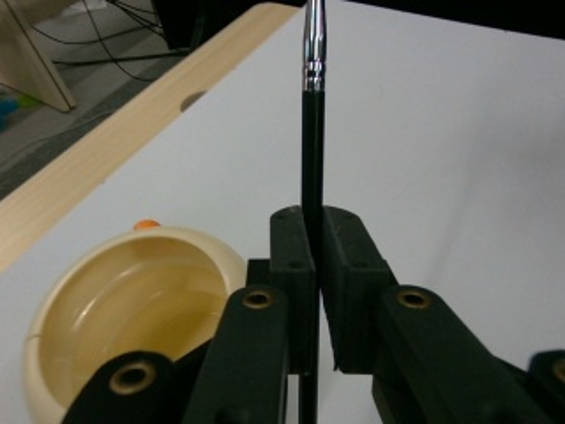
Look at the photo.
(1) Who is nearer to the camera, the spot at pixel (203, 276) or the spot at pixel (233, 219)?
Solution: The spot at pixel (203, 276).
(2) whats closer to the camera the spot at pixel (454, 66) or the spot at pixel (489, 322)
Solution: The spot at pixel (489, 322).
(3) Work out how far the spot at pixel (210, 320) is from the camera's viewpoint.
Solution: 238 mm.
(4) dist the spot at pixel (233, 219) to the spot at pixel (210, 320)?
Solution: 92 mm.
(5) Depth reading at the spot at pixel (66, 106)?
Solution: 1569 mm.
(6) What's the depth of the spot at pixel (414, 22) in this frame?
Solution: 478 mm.
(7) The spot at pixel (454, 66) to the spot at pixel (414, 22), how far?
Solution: 105 mm.
